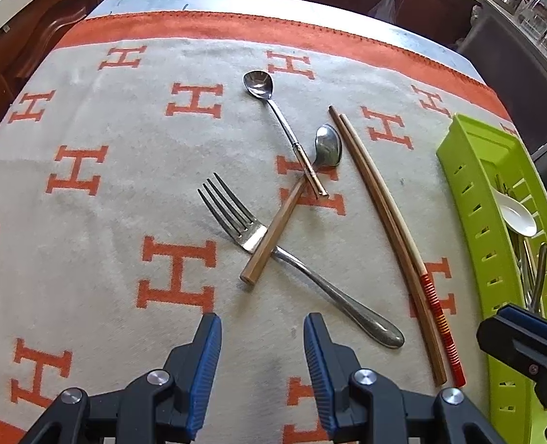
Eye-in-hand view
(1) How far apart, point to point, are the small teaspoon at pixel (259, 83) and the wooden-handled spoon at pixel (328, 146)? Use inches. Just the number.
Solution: 3.4
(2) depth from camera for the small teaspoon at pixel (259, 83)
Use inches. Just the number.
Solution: 9.5
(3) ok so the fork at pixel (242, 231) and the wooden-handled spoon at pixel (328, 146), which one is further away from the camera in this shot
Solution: wooden-handled spoon
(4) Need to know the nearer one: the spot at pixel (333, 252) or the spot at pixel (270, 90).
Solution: spot at pixel (333, 252)
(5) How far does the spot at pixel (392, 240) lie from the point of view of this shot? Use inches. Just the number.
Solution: 7.9
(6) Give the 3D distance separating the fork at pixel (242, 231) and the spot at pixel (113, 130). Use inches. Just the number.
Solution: 5.3
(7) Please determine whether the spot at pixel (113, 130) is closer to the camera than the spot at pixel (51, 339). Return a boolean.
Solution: False
